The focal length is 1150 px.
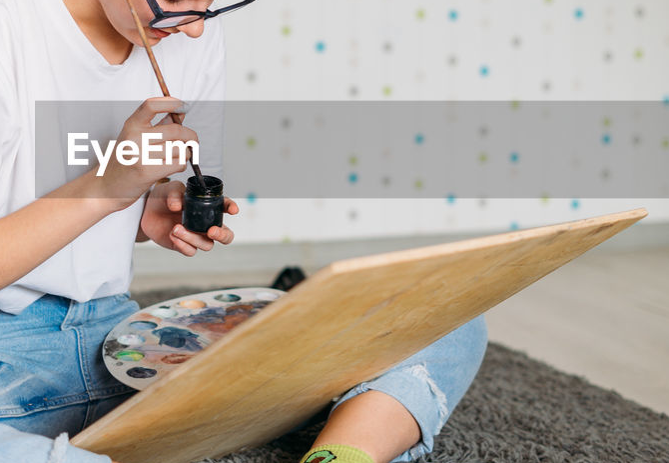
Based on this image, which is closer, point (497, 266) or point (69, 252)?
point (497, 266)

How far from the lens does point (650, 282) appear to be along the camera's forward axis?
2724 millimetres

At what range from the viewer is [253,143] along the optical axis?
275 cm

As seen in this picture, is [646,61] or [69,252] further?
[646,61]

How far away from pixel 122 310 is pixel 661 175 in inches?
81.9

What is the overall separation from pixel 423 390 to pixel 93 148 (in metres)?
0.49

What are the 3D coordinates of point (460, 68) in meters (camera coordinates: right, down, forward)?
(0.32, -0.41, 2.92)

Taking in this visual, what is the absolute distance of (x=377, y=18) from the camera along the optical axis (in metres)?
2.82

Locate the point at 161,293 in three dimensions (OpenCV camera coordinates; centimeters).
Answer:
(-37, 13, 244)

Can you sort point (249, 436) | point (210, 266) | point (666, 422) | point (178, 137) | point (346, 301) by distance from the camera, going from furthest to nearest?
point (210, 266)
point (666, 422)
point (249, 436)
point (178, 137)
point (346, 301)

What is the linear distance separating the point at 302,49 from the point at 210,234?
1.50 m

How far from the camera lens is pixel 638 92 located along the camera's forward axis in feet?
10.2

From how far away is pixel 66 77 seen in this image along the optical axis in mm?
1326

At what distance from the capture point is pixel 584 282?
2.71 m

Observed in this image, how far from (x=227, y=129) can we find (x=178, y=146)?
1.55 m

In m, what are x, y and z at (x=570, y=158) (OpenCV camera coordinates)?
(0.61, -0.19, 3.06)

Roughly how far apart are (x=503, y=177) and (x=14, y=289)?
188 centimetres

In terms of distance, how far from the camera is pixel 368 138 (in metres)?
2.86

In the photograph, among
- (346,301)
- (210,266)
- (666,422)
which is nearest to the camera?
(346,301)

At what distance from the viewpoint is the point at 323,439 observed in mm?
1318

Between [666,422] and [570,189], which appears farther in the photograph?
[570,189]

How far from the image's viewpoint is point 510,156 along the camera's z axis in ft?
9.84

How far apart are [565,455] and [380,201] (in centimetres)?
144
